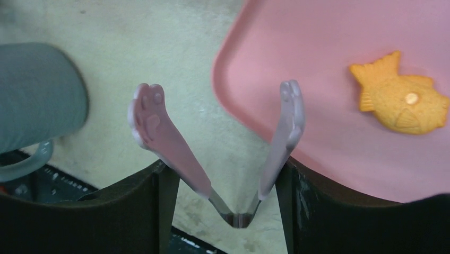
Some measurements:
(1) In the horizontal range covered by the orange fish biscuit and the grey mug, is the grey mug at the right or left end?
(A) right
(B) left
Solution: (B) left
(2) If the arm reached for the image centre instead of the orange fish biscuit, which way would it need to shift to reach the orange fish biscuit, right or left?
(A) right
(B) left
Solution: (A) right
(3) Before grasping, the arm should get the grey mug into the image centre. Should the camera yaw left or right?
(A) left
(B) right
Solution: (A) left
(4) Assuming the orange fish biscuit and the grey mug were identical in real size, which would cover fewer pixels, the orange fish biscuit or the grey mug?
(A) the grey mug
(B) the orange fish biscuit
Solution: (A) the grey mug
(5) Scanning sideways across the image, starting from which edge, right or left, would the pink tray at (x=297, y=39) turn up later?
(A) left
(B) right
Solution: (A) left
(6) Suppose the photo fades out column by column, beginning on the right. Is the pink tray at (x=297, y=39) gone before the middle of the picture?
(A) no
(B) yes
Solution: (B) yes
